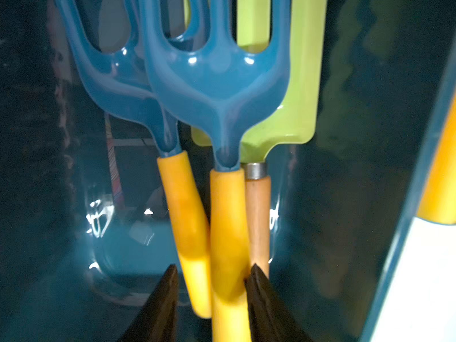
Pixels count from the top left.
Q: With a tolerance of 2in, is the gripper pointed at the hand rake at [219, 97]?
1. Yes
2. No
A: 2. No
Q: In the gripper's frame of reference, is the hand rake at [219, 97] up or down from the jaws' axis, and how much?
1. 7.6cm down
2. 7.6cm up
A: 2. 7.6cm up
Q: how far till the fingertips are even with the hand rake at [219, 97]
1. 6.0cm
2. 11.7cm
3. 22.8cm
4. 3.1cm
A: 4. 3.1cm
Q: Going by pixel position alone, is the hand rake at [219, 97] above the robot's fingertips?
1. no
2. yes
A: 2. yes
